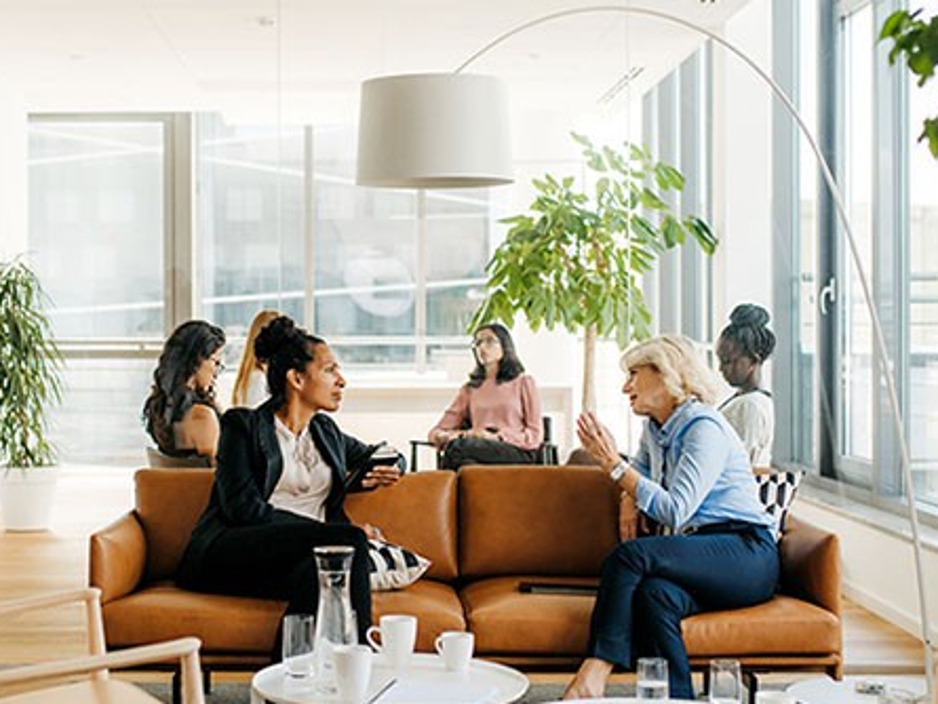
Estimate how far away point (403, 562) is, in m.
4.695
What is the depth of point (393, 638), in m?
3.768
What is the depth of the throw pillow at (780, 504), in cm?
474.6
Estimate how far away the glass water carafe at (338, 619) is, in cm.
360.9
